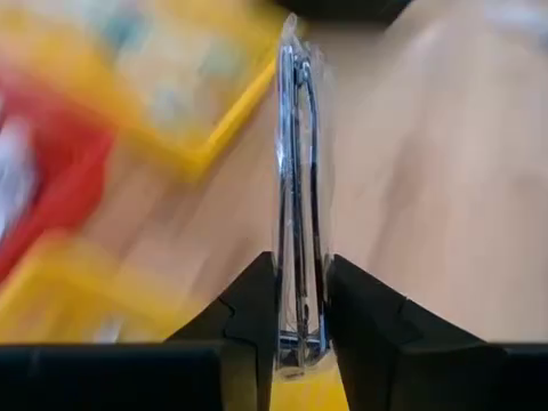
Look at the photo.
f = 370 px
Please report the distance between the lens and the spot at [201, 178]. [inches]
Approximately 9.5 in

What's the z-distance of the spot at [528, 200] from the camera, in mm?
Approximately 290 mm

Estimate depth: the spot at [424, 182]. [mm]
Approximately 280 mm

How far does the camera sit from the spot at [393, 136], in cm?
Approximately 29.7 cm

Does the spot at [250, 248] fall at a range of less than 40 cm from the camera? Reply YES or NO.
YES

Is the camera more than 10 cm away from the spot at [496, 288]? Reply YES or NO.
YES

